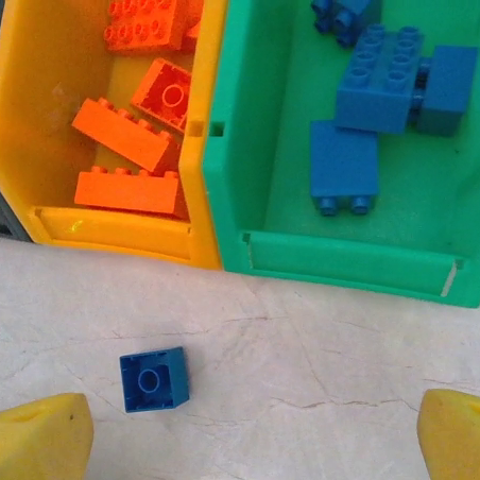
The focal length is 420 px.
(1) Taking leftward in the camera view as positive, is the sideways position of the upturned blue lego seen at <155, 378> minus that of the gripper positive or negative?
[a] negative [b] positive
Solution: b
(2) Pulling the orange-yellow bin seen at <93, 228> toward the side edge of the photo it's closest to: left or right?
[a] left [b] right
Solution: a
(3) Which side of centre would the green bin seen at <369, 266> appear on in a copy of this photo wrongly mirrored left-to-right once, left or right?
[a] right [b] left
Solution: b
